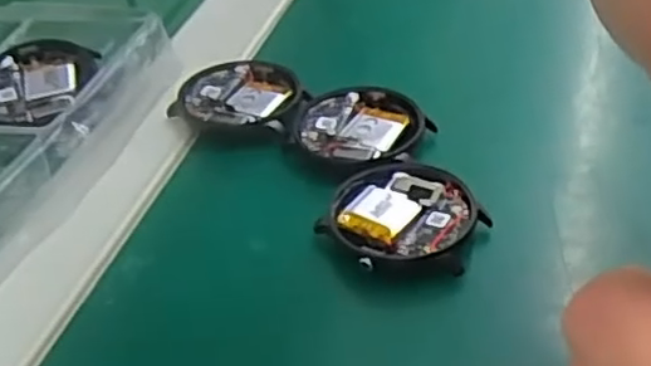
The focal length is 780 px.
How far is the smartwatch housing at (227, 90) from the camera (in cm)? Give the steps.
Opposite edges: (177, 94), (303, 94)
True size ≈ 4.7 cm
Size in the image = 303 - 177 = 126 px
Depth = focal length * true size / size in the image = 780 * 4.7 / 126 = 29.1 cm
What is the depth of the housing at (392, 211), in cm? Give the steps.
Opposite edges: (314, 225), (493, 225)
True size ≈ 5.5 cm
Size in the image = 493 - 314 = 179 px
Depth = focal length * true size / size in the image = 780 * 5.5 / 179 = 24.0 cm
